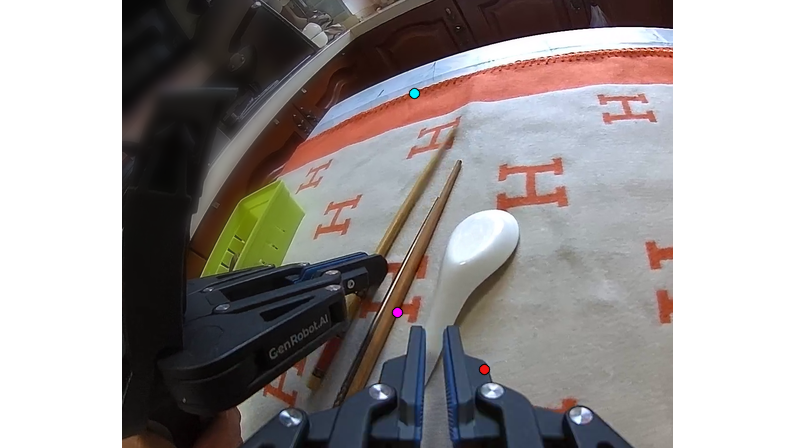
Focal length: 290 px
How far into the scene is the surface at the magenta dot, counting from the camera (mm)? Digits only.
169
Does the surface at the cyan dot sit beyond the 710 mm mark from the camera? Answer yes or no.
no
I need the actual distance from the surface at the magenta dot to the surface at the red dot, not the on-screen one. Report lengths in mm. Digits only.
89
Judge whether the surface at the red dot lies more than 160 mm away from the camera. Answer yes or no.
no
